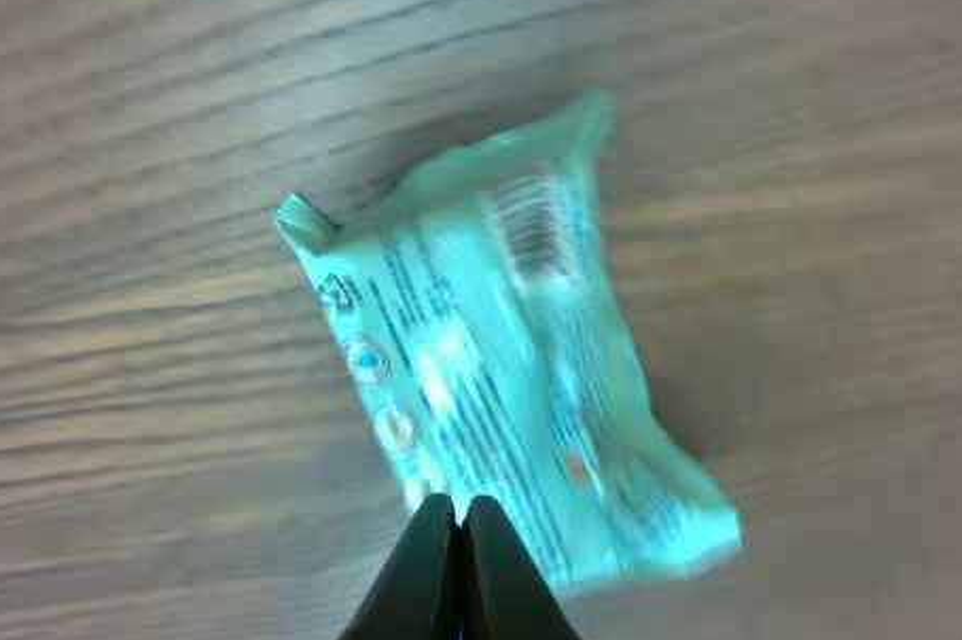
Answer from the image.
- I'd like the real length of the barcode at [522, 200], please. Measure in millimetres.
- approx. 22 mm
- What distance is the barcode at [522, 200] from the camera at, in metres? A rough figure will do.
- approx. 0.14 m
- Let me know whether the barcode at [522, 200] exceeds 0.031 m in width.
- no
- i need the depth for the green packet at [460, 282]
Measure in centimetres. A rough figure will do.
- approx. 15 cm
